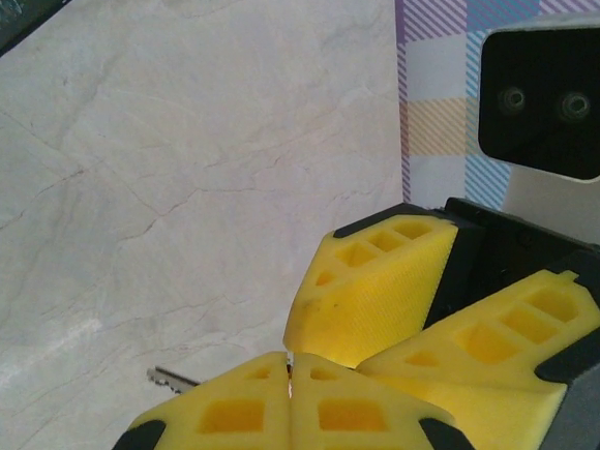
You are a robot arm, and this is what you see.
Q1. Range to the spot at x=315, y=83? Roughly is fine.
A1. Depth: 39 cm.

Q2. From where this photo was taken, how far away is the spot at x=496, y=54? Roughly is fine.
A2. 13 cm or so.

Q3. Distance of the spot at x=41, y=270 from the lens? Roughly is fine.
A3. Maybe 20 cm.

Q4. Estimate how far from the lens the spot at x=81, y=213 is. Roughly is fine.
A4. Approximately 21 cm.

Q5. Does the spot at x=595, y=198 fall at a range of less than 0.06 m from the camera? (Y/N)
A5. N

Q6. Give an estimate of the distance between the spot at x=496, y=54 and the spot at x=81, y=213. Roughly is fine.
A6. About 20 cm.

